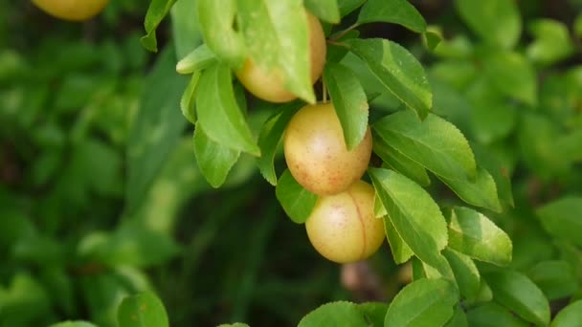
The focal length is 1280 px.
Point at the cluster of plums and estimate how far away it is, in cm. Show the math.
Location: (324, 163)
Edge pixels: (307, 12), (361, 259)
Size in pixels = sqrt((361 - 307)^2 + (259 - 12)^2) = 253 px
Physical size ≈ 8.3 cm
Distance from the camera = focal length * physical size / size in pixels = 1280 * 8.3 / 253 = 42.0 cm
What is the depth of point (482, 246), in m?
0.446
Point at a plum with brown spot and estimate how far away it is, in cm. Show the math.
Location: (324, 151)
Edge pixels: (296, 113), (348, 186)
Size in pixels = sqrt((348 - 296)^2 + (186 - 113)^2) = 90 px
Physical size ≈ 2.9 cm
Distance from the camera = focal length * physical size / size in pixels = 1280 * 2.9 / 90 = 41.2 cm
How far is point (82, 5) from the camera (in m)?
0.489
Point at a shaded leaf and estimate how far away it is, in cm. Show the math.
Location: (154, 129)
Edge pixels: (131, 213), (169, 47)
Size in pixels = sqrt((169 - 131)^2 + (213 - 47)^2) = 170 px
Physical size ≈ 9.0 cm
Distance from the camera = focal length * physical size / size in pixels = 1280 * 9.0 / 170 = 67.8 cm
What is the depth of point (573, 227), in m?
0.551
